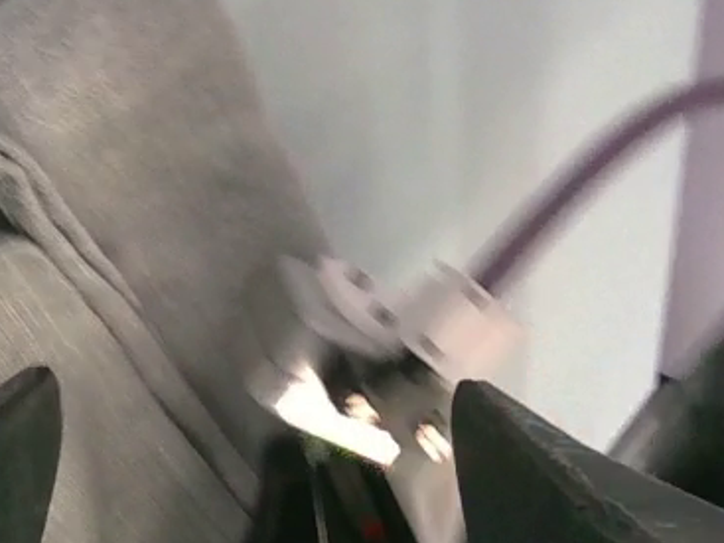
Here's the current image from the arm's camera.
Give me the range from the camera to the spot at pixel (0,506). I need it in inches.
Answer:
4.4 inches
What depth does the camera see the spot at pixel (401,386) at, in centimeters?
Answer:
17.6 centimeters
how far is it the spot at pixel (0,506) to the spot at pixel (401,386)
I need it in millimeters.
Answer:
87 millimeters
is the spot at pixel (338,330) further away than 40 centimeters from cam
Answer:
no
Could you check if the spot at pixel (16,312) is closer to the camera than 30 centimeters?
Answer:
yes
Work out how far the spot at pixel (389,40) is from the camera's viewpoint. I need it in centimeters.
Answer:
26.5 centimeters
